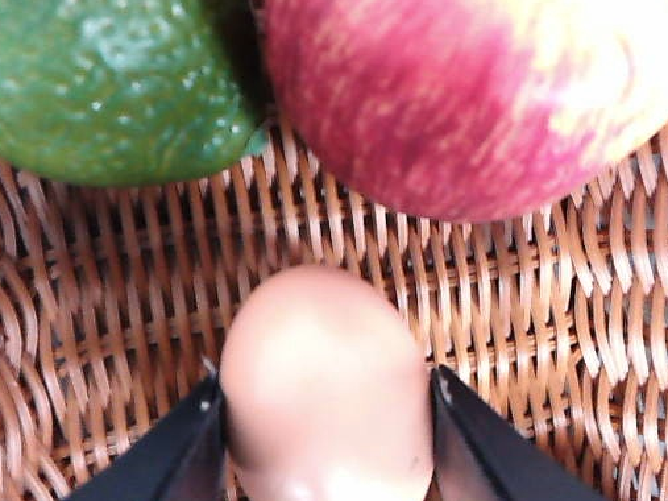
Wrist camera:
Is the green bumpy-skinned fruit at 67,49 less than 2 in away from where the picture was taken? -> nope
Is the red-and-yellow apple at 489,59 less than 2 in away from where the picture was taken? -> nope
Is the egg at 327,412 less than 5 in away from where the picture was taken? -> yep
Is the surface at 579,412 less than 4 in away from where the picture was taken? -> nope
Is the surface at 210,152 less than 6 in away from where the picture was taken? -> yep
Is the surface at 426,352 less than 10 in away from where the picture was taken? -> yep
